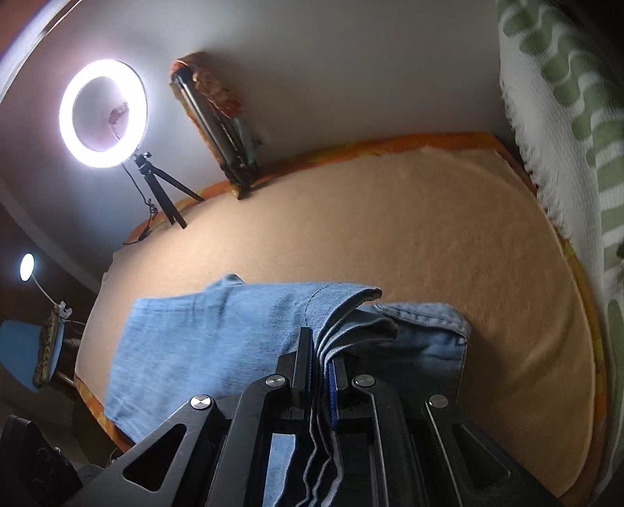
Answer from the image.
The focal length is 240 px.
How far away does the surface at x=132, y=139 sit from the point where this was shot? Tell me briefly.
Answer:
From where the picture was taken, the surface at x=132, y=139 is about 0.358 m away.
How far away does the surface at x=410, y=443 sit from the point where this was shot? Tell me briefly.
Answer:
From where the picture was taken, the surface at x=410, y=443 is about 0.048 m away.
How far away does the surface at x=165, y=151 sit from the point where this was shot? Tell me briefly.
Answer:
From where the picture was taken, the surface at x=165, y=151 is about 0.477 m away.
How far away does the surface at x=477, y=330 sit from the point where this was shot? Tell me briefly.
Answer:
From where the picture was taken, the surface at x=477, y=330 is about 0.196 m away.
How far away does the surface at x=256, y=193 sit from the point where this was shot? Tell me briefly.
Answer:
From where the picture was taken, the surface at x=256, y=193 is about 0.475 m away.
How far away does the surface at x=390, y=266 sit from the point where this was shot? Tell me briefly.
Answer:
From where the picture was taken, the surface at x=390, y=266 is about 0.277 m away.
